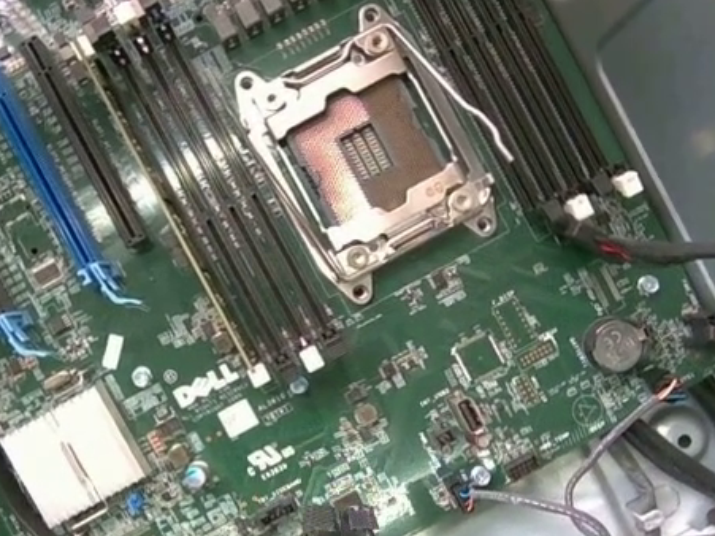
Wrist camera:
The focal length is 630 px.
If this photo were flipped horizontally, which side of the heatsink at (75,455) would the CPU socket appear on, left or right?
left
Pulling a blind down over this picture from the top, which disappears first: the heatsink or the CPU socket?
the CPU socket
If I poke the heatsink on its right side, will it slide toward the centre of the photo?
no
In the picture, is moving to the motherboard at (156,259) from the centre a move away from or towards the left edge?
towards
